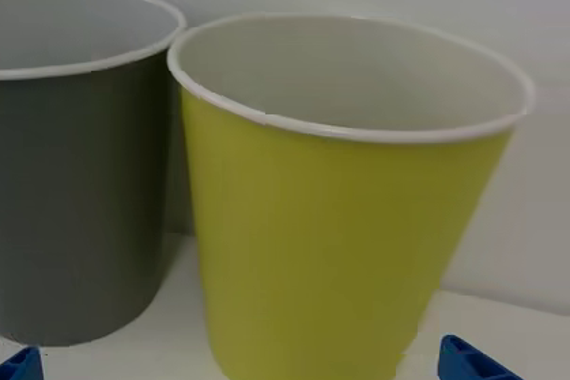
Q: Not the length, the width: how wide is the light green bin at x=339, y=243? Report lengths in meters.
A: Around 0.172 meters, I'd say.
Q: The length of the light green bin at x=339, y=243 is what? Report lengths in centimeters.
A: Maybe 27.2 centimeters.
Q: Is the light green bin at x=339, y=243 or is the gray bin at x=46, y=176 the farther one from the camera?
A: I'd go with the gray bin.
